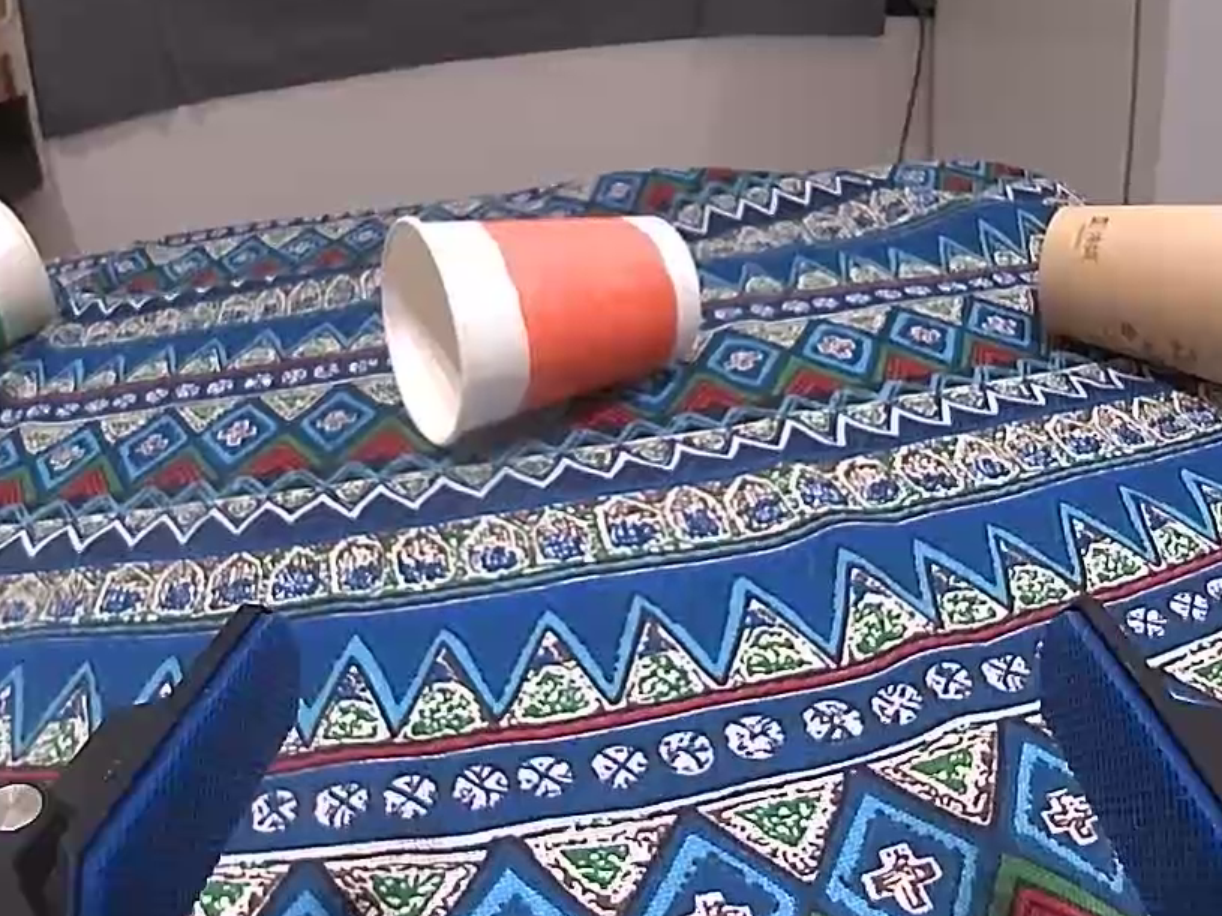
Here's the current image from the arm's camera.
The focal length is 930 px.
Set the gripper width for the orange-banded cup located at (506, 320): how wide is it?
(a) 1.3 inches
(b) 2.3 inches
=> (b) 2.3 inches
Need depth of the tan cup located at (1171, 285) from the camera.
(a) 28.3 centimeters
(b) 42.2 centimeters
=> (a) 28.3 centimeters
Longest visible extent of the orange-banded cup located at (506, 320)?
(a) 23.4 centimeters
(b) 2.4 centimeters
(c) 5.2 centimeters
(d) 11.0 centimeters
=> (d) 11.0 centimeters
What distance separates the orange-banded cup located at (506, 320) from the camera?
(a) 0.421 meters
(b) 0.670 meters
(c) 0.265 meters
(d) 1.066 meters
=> (c) 0.265 meters
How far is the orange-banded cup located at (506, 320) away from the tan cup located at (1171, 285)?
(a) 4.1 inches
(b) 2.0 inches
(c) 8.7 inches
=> (c) 8.7 inches
